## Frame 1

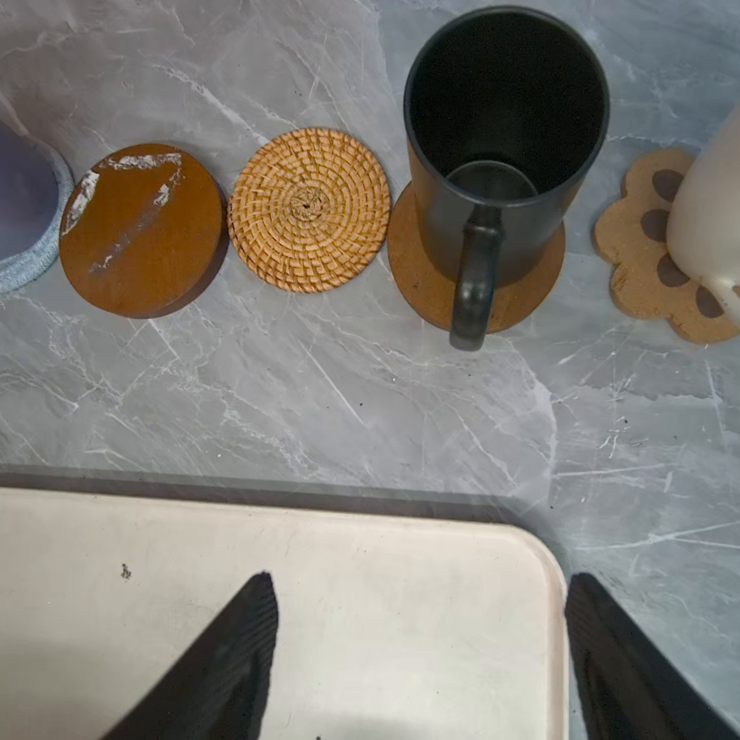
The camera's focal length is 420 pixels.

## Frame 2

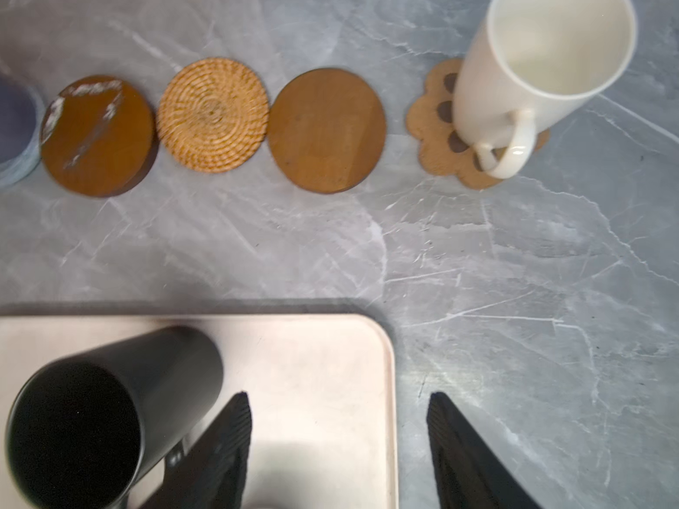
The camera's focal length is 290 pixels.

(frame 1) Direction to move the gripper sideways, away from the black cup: left.
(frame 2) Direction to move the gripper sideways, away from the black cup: right.
